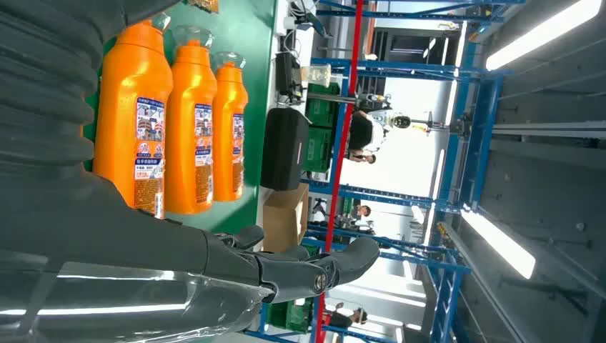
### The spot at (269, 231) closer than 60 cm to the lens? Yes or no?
No.

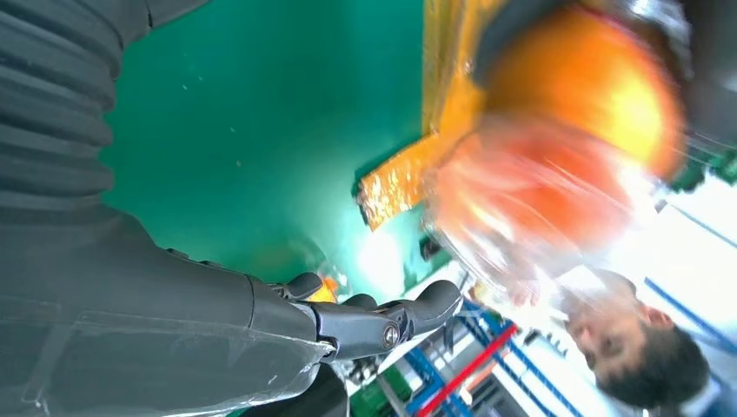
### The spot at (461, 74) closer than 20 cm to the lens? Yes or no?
No.

